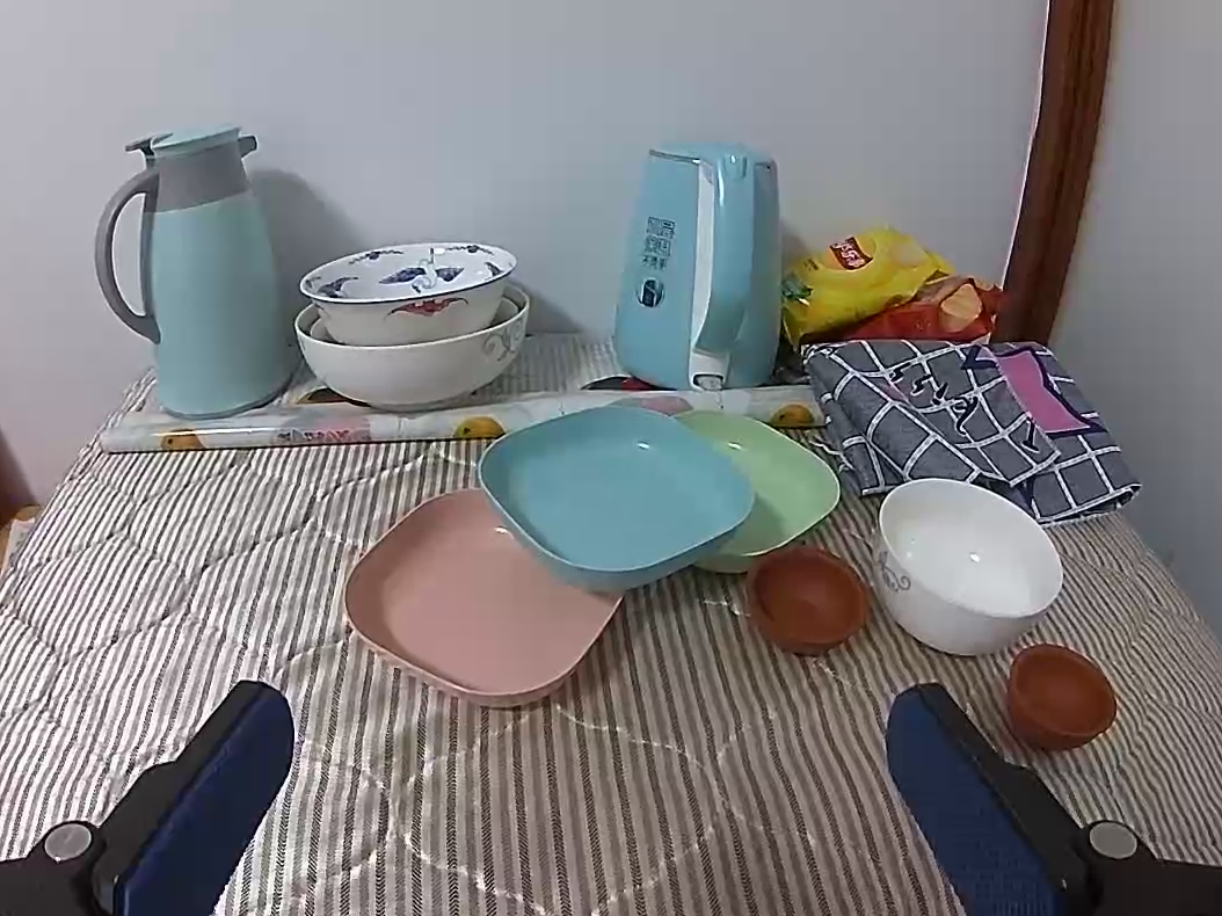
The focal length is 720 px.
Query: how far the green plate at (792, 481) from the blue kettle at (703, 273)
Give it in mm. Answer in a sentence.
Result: My estimate is 173 millimetres.
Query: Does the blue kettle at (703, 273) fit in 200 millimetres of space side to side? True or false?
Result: true
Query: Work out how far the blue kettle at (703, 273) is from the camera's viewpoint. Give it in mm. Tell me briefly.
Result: Maybe 526 millimetres.
